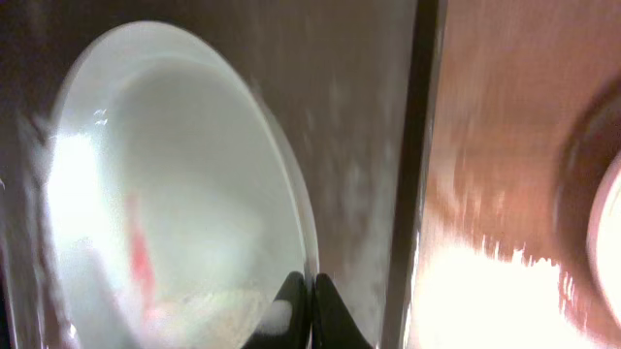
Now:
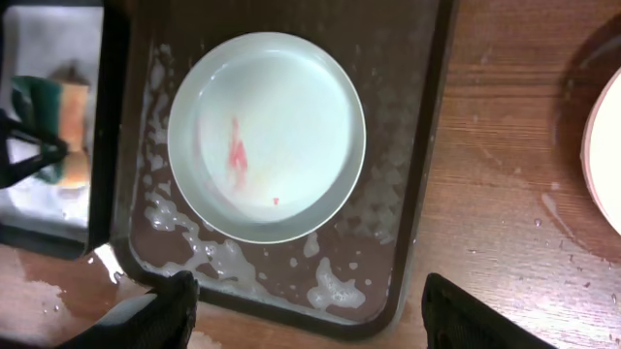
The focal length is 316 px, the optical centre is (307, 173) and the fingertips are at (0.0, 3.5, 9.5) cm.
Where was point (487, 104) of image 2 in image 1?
[477, 179]
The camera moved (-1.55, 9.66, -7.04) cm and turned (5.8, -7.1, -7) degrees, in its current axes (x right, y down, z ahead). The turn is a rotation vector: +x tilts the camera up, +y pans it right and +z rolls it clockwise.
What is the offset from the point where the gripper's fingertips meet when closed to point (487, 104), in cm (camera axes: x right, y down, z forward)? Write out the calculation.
Match in image 1: (477, 179)
Lens distortion: small
Without the rotation = (477, 179) rotated by (-5.8, 7.1, 7) degrees = (529, 238)
Parallax in y = 238 - 104 = 134 px
Pixels from centre = 238 - 173 = 65 px
Depth = (focal length * move down - pixels from centre * move ahead) / parallax = (316 * 9.66 - 65 * (-7.04)) / 134 = (3052.56 - (-457.6)) / 134 = 3510.16 / 134 = 26.2 cm
Right of the camera ≈ 15.1 cm
Down from the camera ≈ -5.8 cm
From the fingertips = (right, down, depth) - fingertips = (15.1, -5.8, 26.2) - (0.0, 3.5, 9.5) = (15.1, -9.3, 16.7) cm
Between the fingers? no
